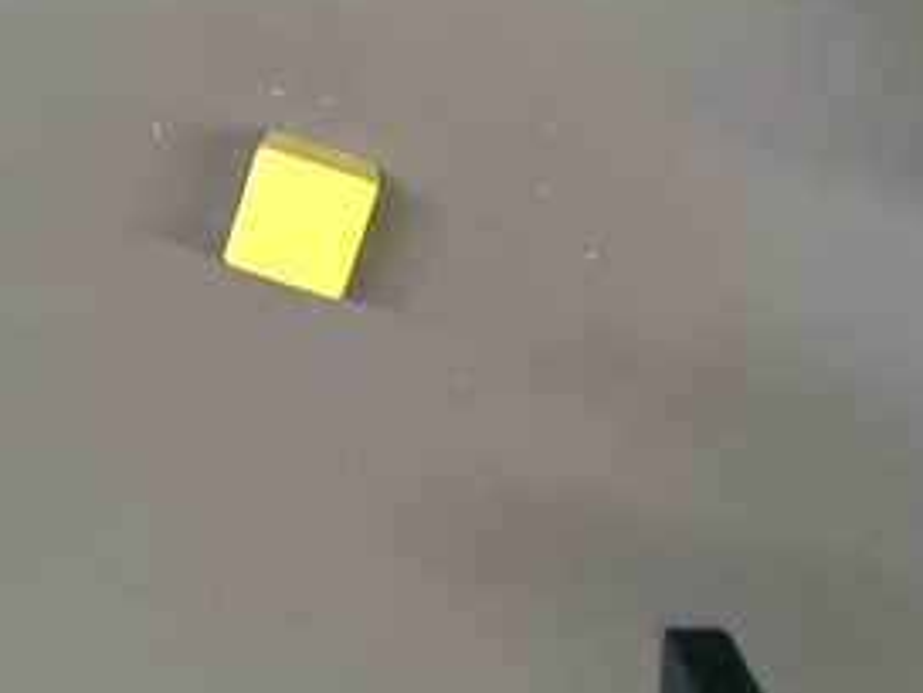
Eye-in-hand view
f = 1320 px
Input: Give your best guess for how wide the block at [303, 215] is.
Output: 2.1 in
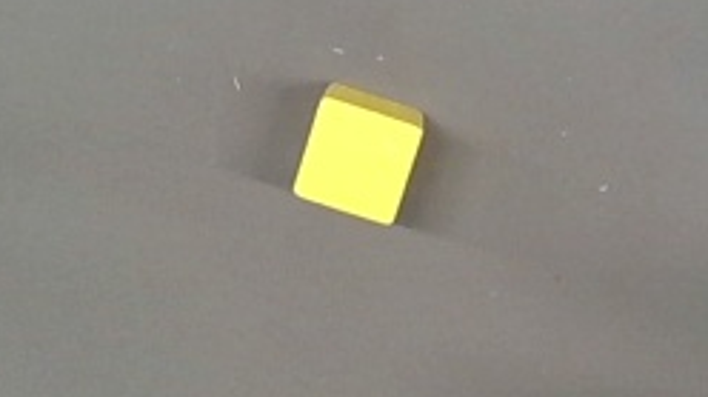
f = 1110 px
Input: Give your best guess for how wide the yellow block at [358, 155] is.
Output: 2.0 in
